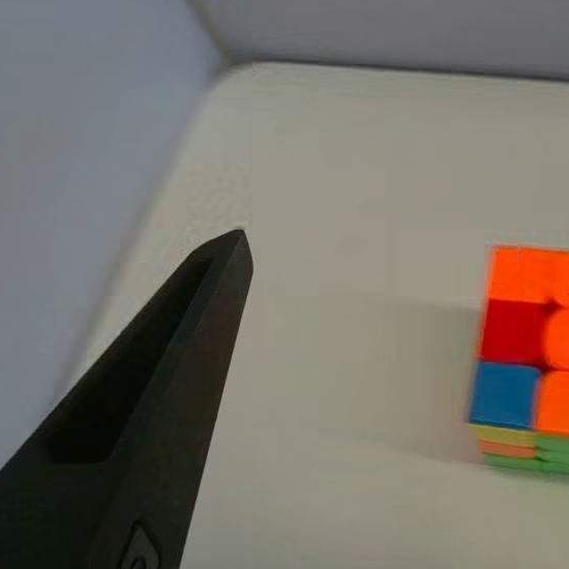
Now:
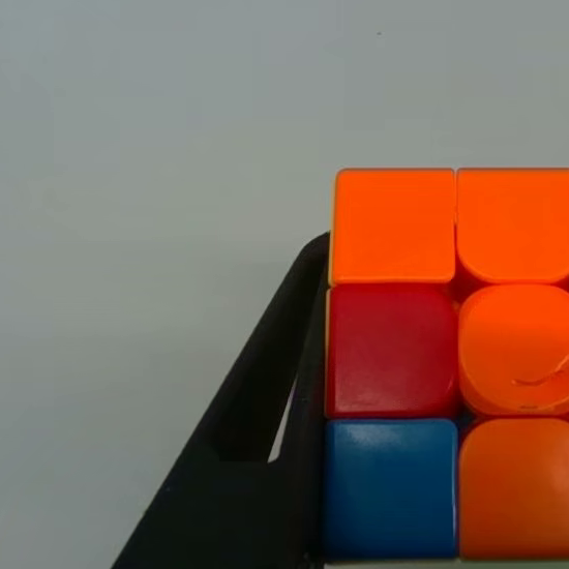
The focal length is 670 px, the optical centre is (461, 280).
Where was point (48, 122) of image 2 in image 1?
[254, 214]
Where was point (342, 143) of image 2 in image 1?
[454, 238]
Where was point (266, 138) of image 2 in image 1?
[403, 232]
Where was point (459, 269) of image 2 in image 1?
[549, 298]
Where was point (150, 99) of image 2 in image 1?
[325, 203]
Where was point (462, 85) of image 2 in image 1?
[533, 205]
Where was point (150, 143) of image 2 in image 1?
[325, 231]
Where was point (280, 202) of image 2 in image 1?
[413, 273]
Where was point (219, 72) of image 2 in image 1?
[372, 189]
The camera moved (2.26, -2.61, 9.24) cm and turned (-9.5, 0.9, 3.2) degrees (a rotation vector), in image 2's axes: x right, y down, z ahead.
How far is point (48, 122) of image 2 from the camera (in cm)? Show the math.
Same point in image 1: (254, 214)
Lens distortion: small
Without the rotation = (254, 214) rotated by (9.5, -0.9, -3.2) degrees = (229, 111)
Shift in x = 229 - 48 = 181 px
Pixels from centre = 229 - 461 = -232 px
Depth = (focal length * move right - pixels from centre * move ahead) / shift = (670 * 2.26 - (-232) * 9.24) / 181 = (1514.2 - (-2143.68)) / 181 = 3657.88 / 181 = 20.2 cm
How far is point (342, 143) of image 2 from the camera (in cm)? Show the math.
Same point in image 1: (454, 238)
Lens distortion: small
Without the rotation = (454, 238) rotated by (9.5, -0.9, -3.2) degrees = (438, 125)
Shift in x = 438 - 342 = 96 px
Pixels from centre = 438 - 461 = -23 px
Depth = (focal length * move right - pixels from centre * move ahead) / shift = (670 * 2.26 - (-23) * 9.24) / 96 = (1514.2 - (-212.52)) / 96 = 1726.72 / 96 = 18.0 cm
